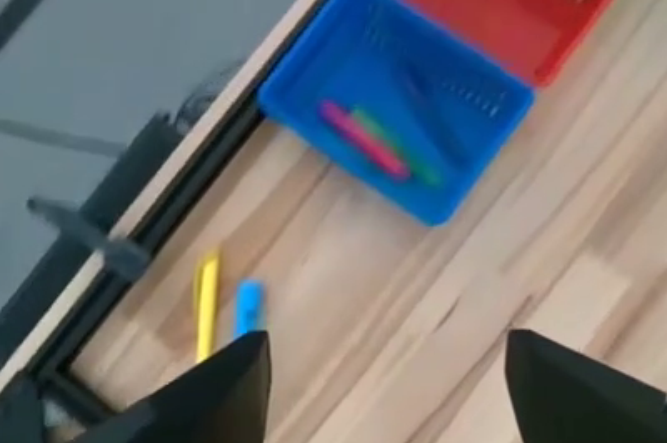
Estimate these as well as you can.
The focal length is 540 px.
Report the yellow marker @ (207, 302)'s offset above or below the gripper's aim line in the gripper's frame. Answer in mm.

down by 108 millimeters

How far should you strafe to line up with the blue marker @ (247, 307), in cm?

left by 8.4 centimeters

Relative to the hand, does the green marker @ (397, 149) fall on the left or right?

right

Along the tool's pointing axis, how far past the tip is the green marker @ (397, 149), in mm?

319 millimeters

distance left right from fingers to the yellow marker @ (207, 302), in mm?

left by 113 millimeters

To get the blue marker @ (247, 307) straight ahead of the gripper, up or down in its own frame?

down

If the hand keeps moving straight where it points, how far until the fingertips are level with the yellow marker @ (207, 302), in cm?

27.2 centimeters

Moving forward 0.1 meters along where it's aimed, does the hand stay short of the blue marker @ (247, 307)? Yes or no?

yes

